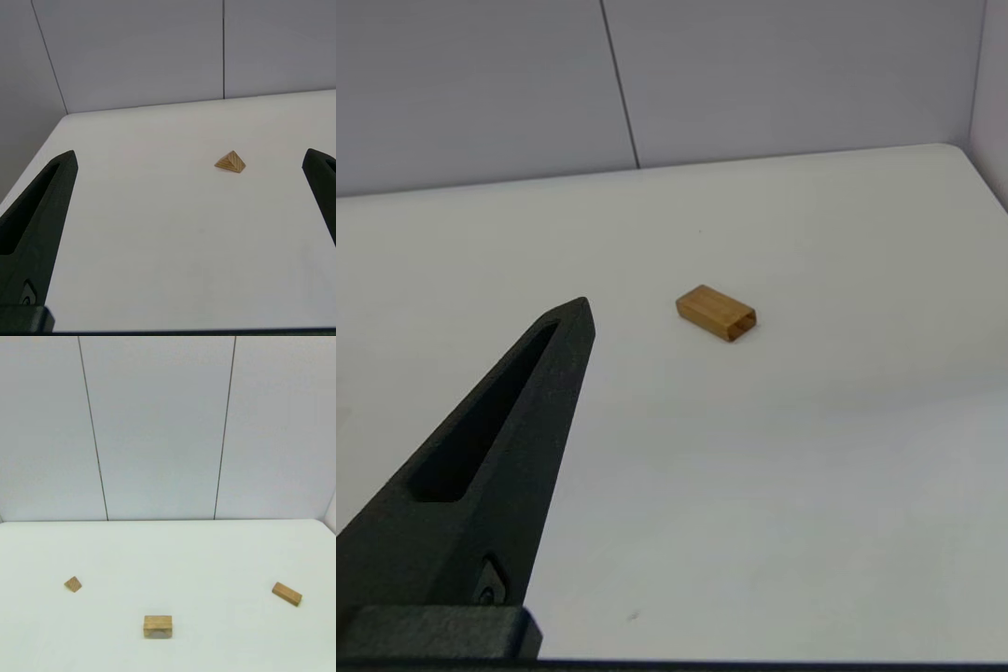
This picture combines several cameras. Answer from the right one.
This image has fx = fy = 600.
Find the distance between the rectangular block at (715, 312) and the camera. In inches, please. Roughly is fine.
17 in
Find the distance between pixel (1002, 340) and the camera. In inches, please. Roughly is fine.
15 in
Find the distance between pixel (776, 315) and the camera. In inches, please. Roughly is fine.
17 in
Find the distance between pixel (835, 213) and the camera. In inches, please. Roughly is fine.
21 in
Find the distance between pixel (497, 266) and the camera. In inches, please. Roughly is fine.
22 in
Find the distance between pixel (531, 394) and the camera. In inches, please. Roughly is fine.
4 in
